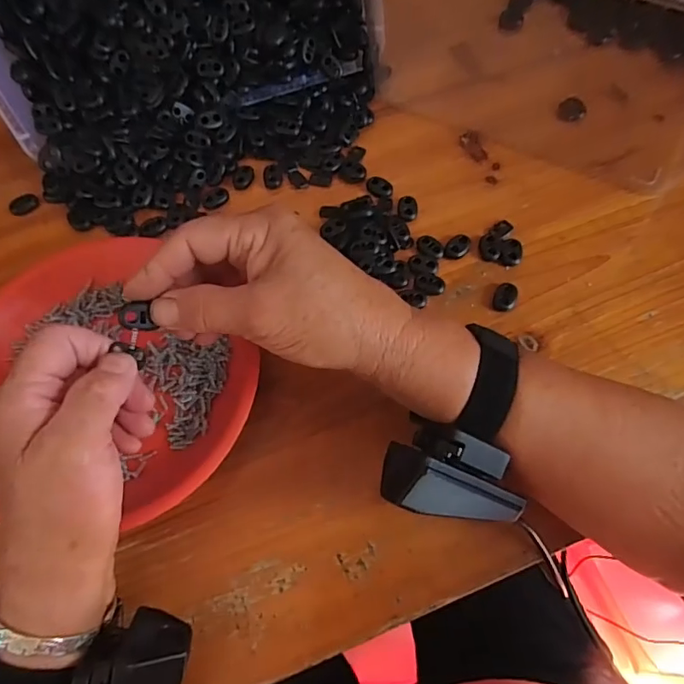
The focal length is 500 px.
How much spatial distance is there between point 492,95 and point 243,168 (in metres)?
0.222

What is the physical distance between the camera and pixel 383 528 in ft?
0.980

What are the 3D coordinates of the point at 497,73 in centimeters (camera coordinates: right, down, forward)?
(13.5, -23.4, 44.1)

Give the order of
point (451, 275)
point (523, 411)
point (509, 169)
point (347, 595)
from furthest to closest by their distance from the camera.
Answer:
point (509, 169) > point (451, 275) > point (347, 595) > point (523, 411)

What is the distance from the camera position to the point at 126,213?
391 mm

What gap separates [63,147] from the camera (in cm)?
39.2

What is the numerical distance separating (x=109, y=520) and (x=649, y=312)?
35.7 cm

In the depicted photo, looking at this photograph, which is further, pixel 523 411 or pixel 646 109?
pixel 646 109

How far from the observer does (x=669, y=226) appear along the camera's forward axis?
379 mm

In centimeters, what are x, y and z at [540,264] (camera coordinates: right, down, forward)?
(14.4, -5.6, 36.5)

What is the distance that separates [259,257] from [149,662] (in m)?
0.179

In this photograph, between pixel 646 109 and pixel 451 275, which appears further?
pixel 646 109

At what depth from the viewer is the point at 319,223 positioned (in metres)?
0.383

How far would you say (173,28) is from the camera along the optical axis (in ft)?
1.269

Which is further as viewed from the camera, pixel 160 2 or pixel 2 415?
pixel 160 2

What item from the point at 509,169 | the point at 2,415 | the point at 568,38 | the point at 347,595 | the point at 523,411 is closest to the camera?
the point at 2,415

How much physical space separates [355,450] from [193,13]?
1.162 feet

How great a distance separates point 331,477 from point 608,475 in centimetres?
15.3

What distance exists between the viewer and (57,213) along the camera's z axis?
401mm

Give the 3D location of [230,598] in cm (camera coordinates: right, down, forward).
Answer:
(-6.4, 14.7, 28.5)

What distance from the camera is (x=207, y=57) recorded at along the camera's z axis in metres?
0.395

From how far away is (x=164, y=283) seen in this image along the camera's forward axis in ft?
0.802

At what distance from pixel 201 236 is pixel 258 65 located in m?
0.239
